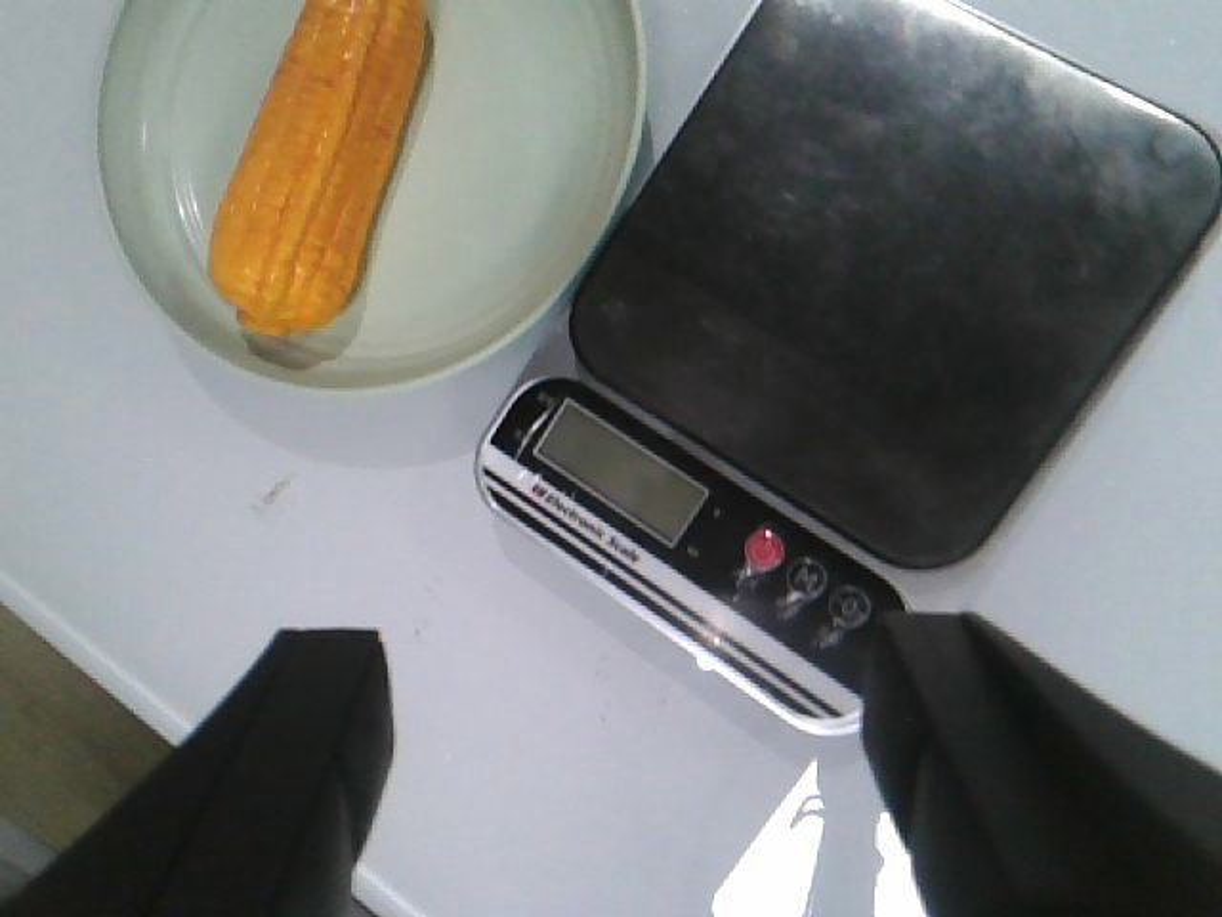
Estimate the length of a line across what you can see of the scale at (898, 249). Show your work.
Real size ≈ 19.5 cm
Edge pixels: (644, 618), (1034, 45)
Size in pixels = √((1034 − 644)² + (618 − 45)²) = 693 px
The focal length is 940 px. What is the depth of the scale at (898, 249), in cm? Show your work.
Depth = focal length × real size ÷ size in pixels = 940 × 19.5 ÷ 693 = 26.5 cm
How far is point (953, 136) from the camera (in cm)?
26.0
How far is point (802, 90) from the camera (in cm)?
27.0
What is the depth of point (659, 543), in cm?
28.8
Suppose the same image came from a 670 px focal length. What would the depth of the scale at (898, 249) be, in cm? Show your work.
Depth = focal length × real size ÷ size in pixels = 670 × 19.5 ÷ 693 = 18.9 cm
